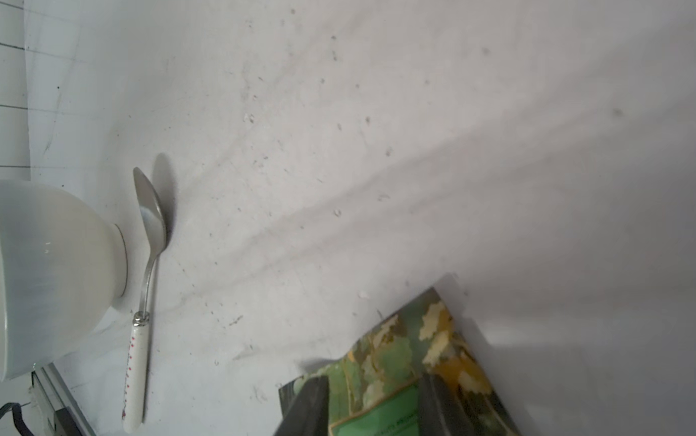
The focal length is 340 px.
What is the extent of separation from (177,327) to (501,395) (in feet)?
0.61

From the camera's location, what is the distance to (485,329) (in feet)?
0.28

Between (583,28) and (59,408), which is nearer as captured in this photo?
(583,28)

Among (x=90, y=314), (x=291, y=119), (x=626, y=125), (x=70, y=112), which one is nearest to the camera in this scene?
(x=626, y=125)

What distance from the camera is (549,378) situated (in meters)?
0.08

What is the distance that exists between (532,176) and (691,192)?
0.03 m

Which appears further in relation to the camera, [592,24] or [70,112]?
[70,112]

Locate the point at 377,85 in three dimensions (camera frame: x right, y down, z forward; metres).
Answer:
(0.009, -0.037, 0.101)

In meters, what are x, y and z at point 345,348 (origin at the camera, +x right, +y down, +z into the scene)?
(0.000, 0.042, 0.119)

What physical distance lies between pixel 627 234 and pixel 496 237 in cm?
2.6

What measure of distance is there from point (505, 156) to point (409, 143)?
0.088 feet

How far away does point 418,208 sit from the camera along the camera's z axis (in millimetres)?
95

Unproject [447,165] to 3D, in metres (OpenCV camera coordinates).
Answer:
(0.027, -0.013, 0.088)

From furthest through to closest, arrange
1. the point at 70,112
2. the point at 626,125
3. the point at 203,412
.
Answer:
the point at 70,112 > the point at 203,412 > the point at 626,125

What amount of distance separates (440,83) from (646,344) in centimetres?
7.1

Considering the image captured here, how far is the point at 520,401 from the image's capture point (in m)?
0.08

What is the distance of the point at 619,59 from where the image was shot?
0.203ft

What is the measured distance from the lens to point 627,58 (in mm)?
61

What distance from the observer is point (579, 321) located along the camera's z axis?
72mm

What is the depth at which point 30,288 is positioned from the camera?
0.20 m

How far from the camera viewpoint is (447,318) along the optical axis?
9.1 centimetres

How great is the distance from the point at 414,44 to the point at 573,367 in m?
0.09

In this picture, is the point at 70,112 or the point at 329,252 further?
the point at 70,112
